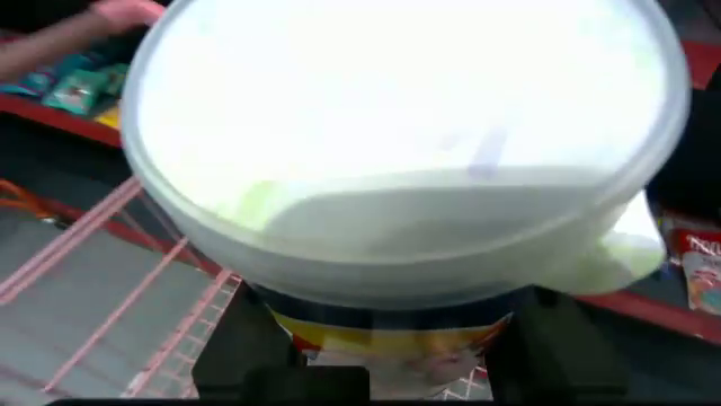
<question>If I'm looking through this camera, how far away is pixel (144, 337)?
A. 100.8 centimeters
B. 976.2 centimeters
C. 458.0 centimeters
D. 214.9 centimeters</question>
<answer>A</answer>
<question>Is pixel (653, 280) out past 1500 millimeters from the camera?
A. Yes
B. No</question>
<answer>B</answer>
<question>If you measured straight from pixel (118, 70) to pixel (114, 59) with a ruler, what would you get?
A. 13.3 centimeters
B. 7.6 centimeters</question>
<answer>B</answer>
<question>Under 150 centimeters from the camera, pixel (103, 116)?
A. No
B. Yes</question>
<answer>B</answer>
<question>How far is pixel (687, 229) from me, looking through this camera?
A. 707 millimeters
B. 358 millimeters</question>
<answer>A</answer>
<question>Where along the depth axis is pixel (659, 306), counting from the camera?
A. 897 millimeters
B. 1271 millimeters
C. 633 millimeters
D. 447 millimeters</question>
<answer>C</answer>
